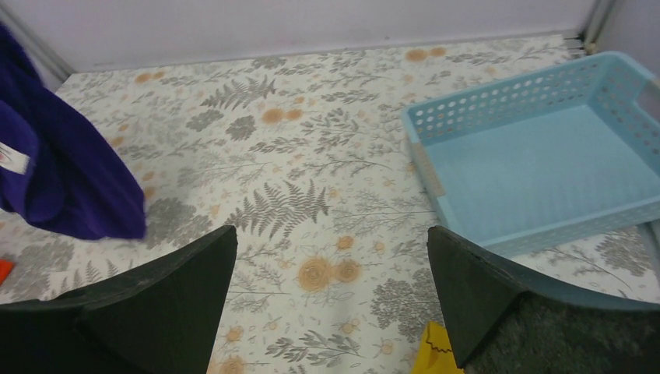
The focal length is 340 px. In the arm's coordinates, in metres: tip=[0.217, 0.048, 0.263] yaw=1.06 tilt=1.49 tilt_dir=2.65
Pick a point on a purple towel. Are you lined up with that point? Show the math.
Purple towel: pixel (62, 172)
Spot straight below the gripper: (380, 344)
Gap right in the image ≈ -0.315 m
Gap up in the image ≈ 0.149 m
Image right, in the arm's axes = (cos(yaw), sin(yaw)) = (cos(1.06), sin(1.06)) = (0.489, 0.872)
Image up, in the arm's axes = (-sin(yaw), cos(yaw)) = (-0.872, 0.489)
Move = gap right * image right + gap up * image up = -0.315 * (0.489, 0.872) + 0.149 * (-0.872, 0.489) = (-0.284, -0.202) m
Goal = tip + move = (0.217, 0.048) + (-0.284, -0.202) = (-0.067, -0.154) m
Length of the move = sqrt((-0.284)^2 + (-0.202)^2) = 0.349 m
Lined up (within 0.02 m)? 0.349 >= 0.02, so no
